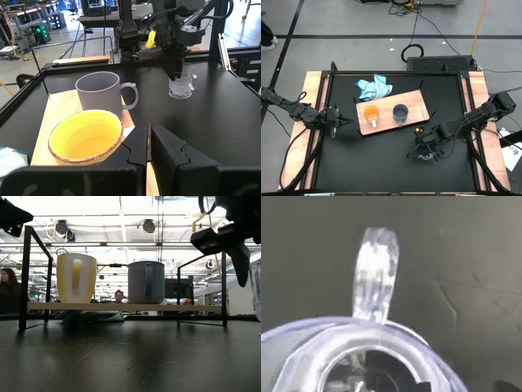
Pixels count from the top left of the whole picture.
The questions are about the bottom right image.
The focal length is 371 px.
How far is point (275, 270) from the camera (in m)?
0.169
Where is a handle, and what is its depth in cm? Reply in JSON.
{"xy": [375, 270], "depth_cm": 17.0}
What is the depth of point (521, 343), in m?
0.174
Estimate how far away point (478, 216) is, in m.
0.170
